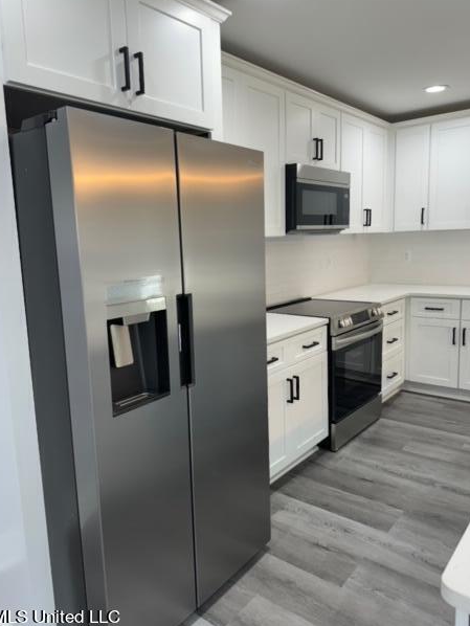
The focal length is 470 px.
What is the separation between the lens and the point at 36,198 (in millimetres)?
1379

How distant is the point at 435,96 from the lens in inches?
151

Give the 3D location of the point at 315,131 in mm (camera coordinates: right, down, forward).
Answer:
(565, -1274, 3264)

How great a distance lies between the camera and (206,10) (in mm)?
1931

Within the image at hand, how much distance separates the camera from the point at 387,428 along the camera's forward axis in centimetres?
359

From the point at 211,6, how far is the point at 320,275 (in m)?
2.55

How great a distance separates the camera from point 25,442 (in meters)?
1.50

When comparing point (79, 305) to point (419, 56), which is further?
point (419, 56)

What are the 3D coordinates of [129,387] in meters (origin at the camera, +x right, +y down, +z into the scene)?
(-0.36, 0.25, 1.60)

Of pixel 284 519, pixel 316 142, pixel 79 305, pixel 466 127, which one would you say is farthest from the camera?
pixel 466 127

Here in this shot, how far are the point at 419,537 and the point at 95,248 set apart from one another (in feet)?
6.87

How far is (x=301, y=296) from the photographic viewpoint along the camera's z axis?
12.8ft

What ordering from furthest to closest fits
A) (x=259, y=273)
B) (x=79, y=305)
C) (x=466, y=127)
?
1. (x=466, y=127)
2. (x=259, y=273)
3. (x=79, y=305)

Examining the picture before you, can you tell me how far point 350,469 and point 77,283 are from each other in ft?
7.62

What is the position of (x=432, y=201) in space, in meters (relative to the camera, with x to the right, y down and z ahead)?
(1.80, -1.01, 4.22)

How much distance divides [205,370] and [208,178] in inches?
28.1

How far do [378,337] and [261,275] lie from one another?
6.29 feet

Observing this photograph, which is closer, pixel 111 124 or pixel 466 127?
pixel 111 124

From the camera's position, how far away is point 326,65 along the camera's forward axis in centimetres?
301

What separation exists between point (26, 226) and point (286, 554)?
6.07 ft

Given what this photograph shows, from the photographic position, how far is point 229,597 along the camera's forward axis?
77.7 inches

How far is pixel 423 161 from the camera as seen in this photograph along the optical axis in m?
4.22
